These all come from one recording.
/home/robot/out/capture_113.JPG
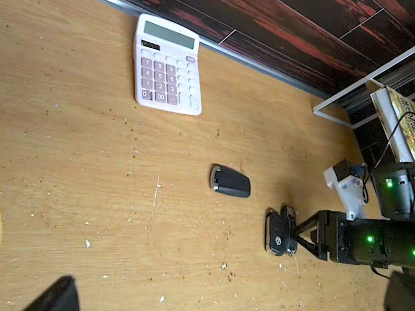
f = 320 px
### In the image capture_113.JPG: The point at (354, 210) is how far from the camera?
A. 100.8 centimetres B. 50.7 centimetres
B

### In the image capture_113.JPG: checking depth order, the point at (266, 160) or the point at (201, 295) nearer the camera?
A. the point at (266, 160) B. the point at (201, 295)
B

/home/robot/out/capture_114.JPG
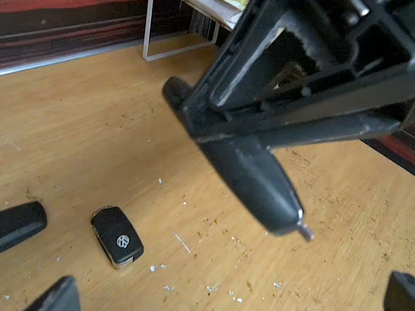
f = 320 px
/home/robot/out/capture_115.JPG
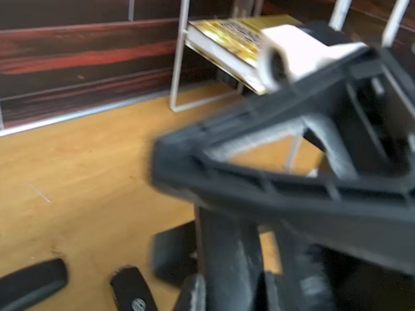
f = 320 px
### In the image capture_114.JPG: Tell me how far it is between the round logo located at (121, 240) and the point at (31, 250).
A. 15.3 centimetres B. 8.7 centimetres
B

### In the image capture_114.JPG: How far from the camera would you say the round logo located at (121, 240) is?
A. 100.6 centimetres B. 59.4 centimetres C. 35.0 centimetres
C

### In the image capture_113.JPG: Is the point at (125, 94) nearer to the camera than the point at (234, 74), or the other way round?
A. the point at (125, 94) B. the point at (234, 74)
A

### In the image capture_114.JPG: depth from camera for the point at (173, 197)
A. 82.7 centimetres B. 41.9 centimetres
B

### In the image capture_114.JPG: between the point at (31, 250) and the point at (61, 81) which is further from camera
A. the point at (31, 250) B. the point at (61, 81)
B

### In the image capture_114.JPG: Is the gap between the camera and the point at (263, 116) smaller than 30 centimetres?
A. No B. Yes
B

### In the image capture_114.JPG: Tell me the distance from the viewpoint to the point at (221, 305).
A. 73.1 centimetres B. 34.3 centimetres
B

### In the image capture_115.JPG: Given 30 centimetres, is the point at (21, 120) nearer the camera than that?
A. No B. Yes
A

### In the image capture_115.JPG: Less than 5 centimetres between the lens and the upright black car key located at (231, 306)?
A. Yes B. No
B

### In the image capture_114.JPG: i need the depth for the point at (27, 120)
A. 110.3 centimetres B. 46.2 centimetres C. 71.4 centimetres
B

